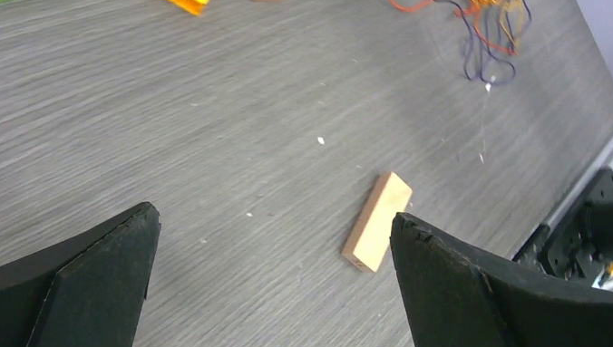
In this image, the depth of the surface at (x=131, y=178) is roughly twenty-two centimetres.
From the viewpoint of this photo, the surface at (x=281, y=46) is twenty-nine centimetres away.
In this image, the depth of the surface at (x=411, y=129) is roughly thirty-five centimetres.
